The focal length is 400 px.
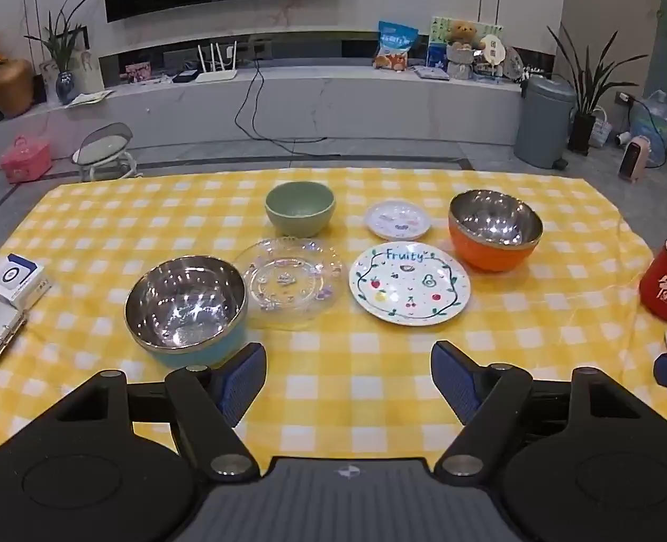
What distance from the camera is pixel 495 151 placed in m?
1.73

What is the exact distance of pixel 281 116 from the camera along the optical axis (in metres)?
1.71

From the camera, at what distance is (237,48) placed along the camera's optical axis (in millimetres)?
1686

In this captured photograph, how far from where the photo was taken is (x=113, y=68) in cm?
171.8

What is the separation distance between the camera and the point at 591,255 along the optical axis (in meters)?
0.52

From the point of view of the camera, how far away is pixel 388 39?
1654 mm

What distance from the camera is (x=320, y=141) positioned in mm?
1765

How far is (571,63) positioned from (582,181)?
148.4 centimetres

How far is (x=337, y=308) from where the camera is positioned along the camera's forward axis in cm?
44.9

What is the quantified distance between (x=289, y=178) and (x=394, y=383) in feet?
1.42

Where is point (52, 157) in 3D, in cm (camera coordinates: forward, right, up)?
(174.5, -158.5, 61.5)

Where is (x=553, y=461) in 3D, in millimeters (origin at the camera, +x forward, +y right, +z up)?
(53, 36, -32)

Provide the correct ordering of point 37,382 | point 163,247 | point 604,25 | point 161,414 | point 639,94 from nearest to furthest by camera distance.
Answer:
point 161,414 < point 37,382 < point 163,247 < point 604,25 < point 639,94

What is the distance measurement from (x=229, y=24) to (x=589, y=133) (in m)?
1.96

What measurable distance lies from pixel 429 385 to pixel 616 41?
2339 mm

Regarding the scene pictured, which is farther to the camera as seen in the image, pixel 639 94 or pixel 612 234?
pixel 639 94
